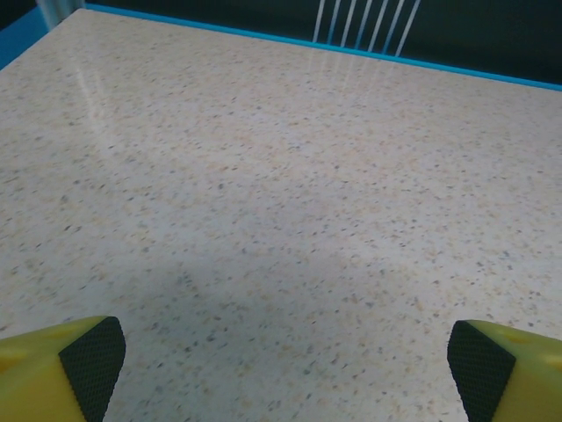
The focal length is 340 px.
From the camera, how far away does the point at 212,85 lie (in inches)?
13.18

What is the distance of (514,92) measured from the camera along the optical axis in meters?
0.402

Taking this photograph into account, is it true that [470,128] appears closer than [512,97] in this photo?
Yes

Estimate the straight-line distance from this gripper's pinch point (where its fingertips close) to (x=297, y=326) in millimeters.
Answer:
104

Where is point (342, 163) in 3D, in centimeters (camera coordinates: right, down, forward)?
(5.1, -3.9, 28.4)

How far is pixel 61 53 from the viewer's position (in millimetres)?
339

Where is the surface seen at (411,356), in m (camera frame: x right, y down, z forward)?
(0.072, 0.081, 0.188)

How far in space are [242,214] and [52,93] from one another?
212mm

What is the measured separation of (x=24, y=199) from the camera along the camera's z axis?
0.224m

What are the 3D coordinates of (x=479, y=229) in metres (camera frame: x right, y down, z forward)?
(0.150, 0.014, 0.256)

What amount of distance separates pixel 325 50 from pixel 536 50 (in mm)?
262

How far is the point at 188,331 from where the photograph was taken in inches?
7.18

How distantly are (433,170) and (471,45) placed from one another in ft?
0.789

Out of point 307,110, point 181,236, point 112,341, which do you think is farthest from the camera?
point 307,110

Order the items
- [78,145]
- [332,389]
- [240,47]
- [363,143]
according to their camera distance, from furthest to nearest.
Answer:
[240,47] → [363,143] → [78,145] → [332,389]

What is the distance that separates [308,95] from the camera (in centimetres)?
34.4

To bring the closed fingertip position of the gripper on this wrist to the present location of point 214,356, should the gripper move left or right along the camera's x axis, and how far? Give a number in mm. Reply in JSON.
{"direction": "left", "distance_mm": 36}

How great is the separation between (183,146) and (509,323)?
0.259 meters

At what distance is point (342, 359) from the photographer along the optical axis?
0.183m

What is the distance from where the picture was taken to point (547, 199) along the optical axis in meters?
0.288

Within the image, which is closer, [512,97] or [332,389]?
[332,389]

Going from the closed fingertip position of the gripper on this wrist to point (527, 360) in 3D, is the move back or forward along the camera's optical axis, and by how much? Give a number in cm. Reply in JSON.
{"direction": "back", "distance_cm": 2.6}

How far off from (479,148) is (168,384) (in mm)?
324

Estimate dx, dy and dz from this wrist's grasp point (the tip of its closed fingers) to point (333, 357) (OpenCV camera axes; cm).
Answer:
(2.7, 4.5, 9.0)

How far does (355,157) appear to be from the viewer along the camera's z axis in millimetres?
290

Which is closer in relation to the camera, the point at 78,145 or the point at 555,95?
the point at 78,145
